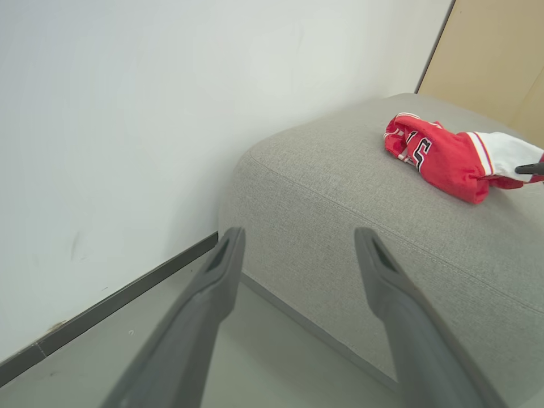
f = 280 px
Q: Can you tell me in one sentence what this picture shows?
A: A red and white garment lies crumpled on a grey upholstered piece of furniture beside a white wall, with two gripper fingers in the foreground.
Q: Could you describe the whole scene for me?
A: A large, rounded grey upholstered piece of furniture stands on a smooth floor next to a white wall with a dark baseboard. A crumpled red and white garment with dark lettering rests on top of it, and a dark object reaches in from the right edge near the fabric. Two grey gripper fingers extend into view from the bottom, and a tan surface is visible in the upper right corner.
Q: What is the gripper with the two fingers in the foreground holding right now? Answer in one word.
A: Nothing
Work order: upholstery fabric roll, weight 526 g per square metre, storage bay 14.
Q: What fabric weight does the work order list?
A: The work order lists a fabric weight of 526 g per square metre.
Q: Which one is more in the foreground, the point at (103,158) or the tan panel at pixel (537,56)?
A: The point at (103,158) is closer to the camera.
